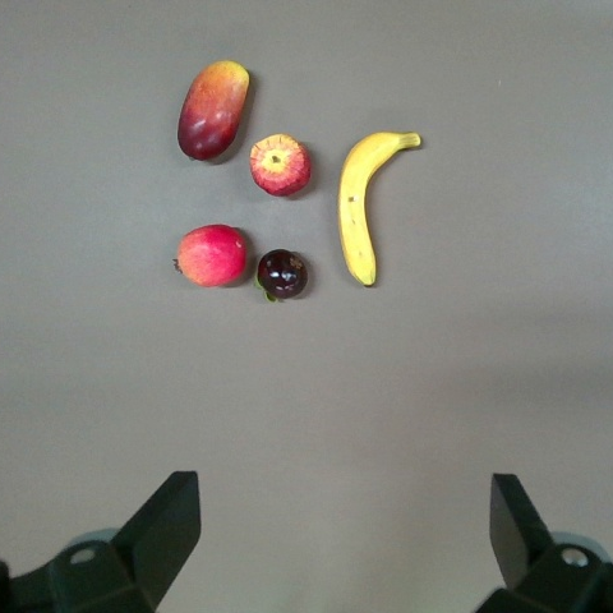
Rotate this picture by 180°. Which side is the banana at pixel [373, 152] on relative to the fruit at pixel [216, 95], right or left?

left

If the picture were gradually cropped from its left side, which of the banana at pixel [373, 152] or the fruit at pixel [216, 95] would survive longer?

the banana

